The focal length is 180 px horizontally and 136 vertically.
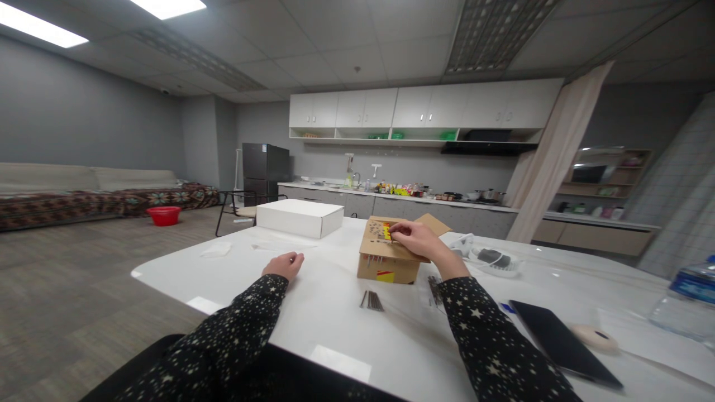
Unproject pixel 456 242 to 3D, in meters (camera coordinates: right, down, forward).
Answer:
(0.395, 0.206, 0.697)

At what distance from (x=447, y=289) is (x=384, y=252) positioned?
5.48 inches

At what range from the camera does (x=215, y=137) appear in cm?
343.7

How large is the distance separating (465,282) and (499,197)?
2805 millimetres

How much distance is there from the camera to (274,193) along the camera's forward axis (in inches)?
127.59

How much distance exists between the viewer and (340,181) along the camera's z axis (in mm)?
3077

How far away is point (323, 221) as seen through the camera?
72.2 centimetres

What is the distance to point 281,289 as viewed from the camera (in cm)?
36.1

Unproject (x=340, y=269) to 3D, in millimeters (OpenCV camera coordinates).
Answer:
(-47, 250, 498)

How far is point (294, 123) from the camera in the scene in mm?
2757

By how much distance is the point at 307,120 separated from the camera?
8.540 feet

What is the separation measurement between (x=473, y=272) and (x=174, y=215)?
3.533 meters

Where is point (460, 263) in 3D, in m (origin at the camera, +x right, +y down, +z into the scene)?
(0.173, 0.133, 0.293)

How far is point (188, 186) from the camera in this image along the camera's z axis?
147.52 inches

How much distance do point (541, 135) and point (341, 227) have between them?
2490mm

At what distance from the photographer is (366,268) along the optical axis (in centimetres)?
45.6
